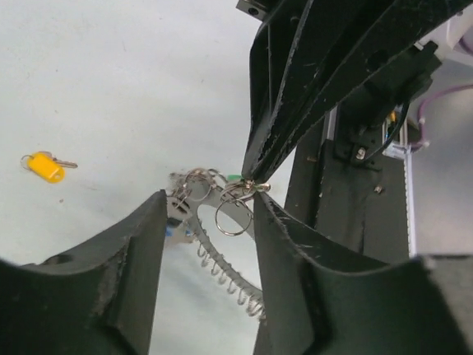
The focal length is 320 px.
Before I do anything, I need to know how wide the yellow-tagged key at x=40, y=163 is. Give it in cm. 2.4 centimetres
Camera-to-yellow-tagged key at x=40, y=163 range in cm? 37.5 centimetres
How long is the yellow-tagged key at x=40, y=163 please in cm? 4.7 centimetres
